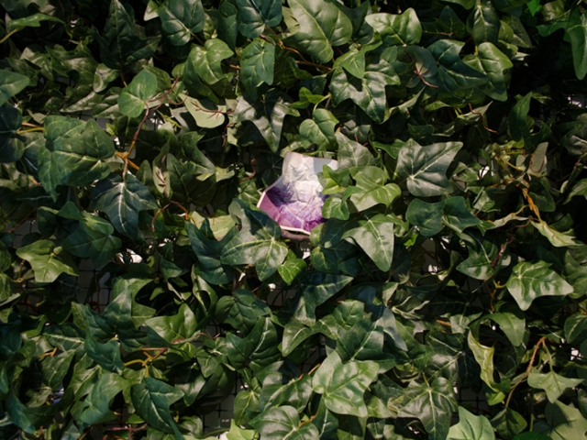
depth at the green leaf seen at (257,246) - 83.5 cm.
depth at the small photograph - 86.6 cm.
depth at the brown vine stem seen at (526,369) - 86.6 cm.
